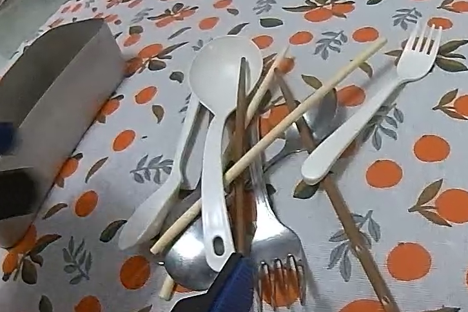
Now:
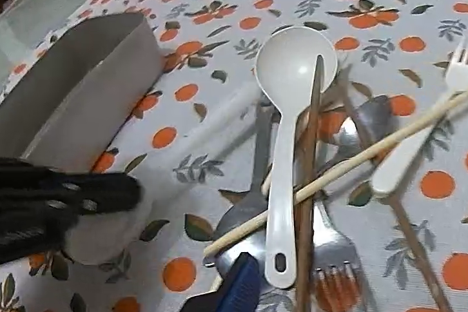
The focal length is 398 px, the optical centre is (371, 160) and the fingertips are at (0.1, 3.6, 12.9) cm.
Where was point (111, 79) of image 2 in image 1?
[73, 85]
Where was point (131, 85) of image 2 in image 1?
[93, 90]
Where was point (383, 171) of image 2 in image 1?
[312, 160]
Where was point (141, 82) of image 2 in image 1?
[103, 87]
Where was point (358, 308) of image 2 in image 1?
[302, 301]
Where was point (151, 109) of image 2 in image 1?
[112, 113]
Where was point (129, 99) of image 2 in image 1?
[92, 104]
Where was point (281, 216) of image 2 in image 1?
[217, 209]
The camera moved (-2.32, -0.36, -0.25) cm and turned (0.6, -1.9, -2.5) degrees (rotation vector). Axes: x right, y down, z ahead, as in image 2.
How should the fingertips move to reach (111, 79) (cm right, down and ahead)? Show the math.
Same point in image 1: (73, 85)
Lens distortion: too large to triangulate
Depth ≈ 25.2 cm
Right of the camera ≈ -19.9 cm
Down from the camera ≈ -6.2 cm
Offset = (right, down, depth) − fingertips = (-19.9, -6.2, 25.2) − (0.1, 3.6, 12.9) = (-20.0, -9.8, 12.3) cm
Between the fingers? no
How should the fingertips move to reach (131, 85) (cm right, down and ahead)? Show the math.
Same point in image 1: (93, 90)
Lens distortion: too large to triangulate
Depth ≈ 27.6 cm
Right of the camera ≈ -19.4 cm
Down from the camera ≈ -6.1 cm
Offset = (right, down, depth) − fingertips = (-19.4, -6.1, 27.6) − (0.1, 3.6, 12.9) = (-19.5, -9.7, 14.7) cm
Between the fingers? no
